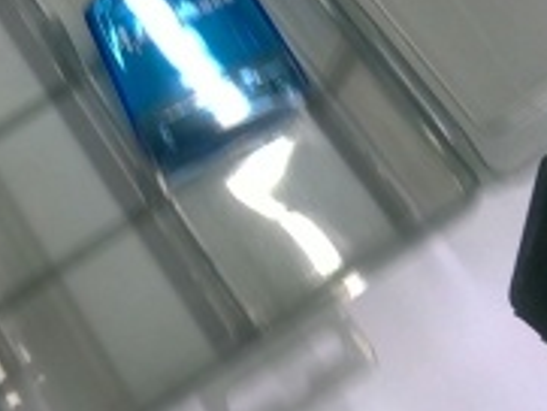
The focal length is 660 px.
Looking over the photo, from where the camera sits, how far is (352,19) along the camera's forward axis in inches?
8.03

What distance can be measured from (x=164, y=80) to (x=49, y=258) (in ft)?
0.21

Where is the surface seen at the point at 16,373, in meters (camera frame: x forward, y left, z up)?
(0.185, 0.076, -0.050)

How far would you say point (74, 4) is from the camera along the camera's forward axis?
0.21 m

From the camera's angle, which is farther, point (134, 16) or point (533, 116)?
point (533, 116)

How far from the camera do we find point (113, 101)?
7.98 inches

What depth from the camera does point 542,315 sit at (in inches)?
3.59

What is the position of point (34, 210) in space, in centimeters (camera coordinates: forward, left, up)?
(19.4, 7.3, -0.1)

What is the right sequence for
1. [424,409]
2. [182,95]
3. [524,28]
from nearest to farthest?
1. [182,95]
2. [424,409]
3. [524,28]

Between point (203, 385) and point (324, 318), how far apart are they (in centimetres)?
4.0

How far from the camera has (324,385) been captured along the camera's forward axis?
0.20 metres

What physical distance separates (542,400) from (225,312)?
0.300ft

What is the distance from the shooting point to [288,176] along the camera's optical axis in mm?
204

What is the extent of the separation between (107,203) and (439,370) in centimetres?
10.8

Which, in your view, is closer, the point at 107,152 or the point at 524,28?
the point at 107,152

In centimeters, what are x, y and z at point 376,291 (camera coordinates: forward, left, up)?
(20.4, -2.9, -2.5)

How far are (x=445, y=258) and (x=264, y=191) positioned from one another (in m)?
0.06

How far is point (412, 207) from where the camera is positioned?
206 mm

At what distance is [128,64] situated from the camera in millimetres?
179

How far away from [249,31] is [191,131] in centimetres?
3.4

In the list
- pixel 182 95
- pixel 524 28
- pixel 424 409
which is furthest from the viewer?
pixel 524 28

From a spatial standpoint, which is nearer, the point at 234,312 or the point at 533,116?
the point at 234,312

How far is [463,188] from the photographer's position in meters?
0.21
